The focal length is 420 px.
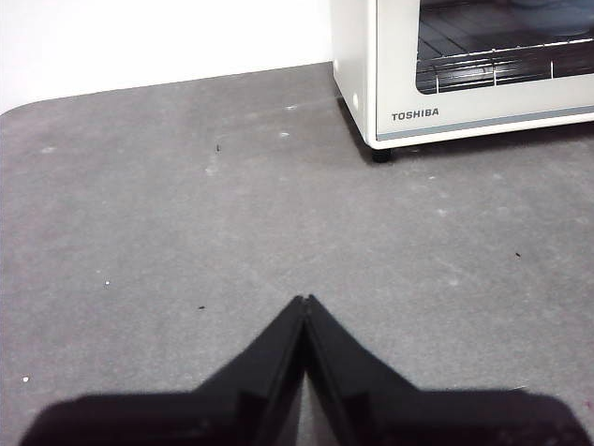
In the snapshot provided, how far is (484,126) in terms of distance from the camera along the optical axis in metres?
0.38

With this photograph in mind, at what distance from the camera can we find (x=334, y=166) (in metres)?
0.42

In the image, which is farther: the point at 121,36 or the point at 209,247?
the point at 121,36

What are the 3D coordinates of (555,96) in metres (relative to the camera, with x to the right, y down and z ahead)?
(0.227, -0.112, 0.372)

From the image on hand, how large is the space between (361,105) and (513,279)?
0.674ft

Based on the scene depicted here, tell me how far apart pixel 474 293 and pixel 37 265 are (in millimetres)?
322

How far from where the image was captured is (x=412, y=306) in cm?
26.4

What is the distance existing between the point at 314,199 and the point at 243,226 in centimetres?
6.9

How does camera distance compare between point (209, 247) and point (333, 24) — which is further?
point (333, 24)

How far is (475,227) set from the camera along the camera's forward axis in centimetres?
32.1

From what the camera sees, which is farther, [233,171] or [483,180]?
[233,171]

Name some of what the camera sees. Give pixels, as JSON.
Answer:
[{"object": "thin bright wire rack", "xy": [503, 68]}]

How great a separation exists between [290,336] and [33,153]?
1.754 ft

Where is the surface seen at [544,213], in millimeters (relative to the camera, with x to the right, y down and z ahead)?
(191, -8, 326)

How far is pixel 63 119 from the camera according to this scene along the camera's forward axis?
0.60 meters

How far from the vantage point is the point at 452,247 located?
0.999 feet

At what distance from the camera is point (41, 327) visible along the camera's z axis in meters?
0.28

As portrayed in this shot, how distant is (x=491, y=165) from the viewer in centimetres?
39.1
